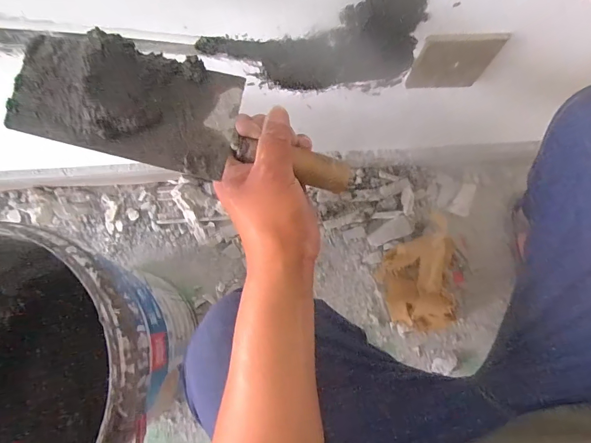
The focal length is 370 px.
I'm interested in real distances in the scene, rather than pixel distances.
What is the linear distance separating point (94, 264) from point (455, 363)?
23.87 inches

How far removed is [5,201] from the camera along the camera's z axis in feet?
2.38

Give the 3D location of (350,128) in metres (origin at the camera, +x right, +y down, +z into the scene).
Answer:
(0.100, -0.168, 0.666)

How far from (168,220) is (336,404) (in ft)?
1.68

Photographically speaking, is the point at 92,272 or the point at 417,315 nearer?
the point at 92,272

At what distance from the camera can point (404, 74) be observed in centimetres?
45.1

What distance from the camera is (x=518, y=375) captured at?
0.36 meters

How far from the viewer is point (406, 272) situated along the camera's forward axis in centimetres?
65.9

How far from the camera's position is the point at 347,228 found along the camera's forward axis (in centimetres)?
70.7

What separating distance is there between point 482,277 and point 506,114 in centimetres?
31.0

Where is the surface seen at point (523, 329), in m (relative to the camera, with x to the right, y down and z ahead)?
(0.237, 0.112, 0.376)

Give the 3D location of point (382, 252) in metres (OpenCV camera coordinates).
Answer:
(0.170, 0.061, 0.712)

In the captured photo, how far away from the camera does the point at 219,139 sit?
0.26m

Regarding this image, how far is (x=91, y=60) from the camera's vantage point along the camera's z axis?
244 millimetres

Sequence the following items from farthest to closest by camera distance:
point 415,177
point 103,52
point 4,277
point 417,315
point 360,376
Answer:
point 415,177 → point 417,315 → point 4,277 → point 360,376 → point 103,52

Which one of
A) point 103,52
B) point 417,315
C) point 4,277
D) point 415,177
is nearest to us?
point 103,52

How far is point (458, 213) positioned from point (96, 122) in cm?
66.8

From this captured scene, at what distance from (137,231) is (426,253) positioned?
0.55 meters

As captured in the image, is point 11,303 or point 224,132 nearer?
point 224,132

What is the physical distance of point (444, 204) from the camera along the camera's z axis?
0.73 metres

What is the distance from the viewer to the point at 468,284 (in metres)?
0.71

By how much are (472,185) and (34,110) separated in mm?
721

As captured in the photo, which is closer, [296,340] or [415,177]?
[296,340]
